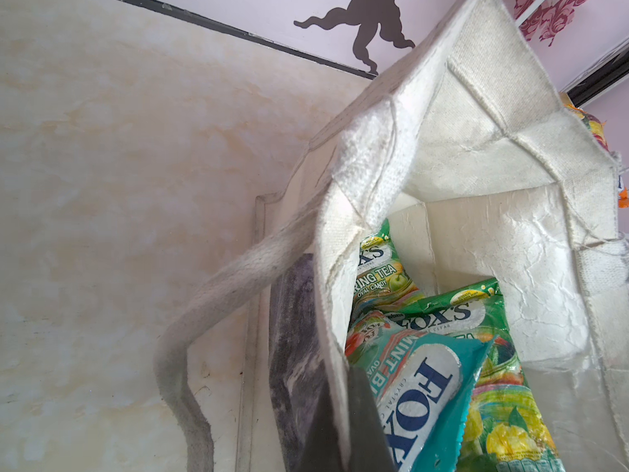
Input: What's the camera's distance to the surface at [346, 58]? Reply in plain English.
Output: 54.5 cm or so.
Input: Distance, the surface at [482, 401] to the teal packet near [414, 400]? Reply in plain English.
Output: It's about 7.2 cm.
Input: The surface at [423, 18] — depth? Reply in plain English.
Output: Roughly 49.9 cm from the viewpoint.
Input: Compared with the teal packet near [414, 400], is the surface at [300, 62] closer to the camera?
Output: Nope.
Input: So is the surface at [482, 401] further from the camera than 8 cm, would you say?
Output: Yep.
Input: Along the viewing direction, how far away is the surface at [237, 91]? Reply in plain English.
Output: The depth is 42.3 cm.
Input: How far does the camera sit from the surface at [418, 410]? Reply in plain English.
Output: Estimated at 16.5 cm.
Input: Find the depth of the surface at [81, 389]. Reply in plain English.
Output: Roughly 26.4 cm.
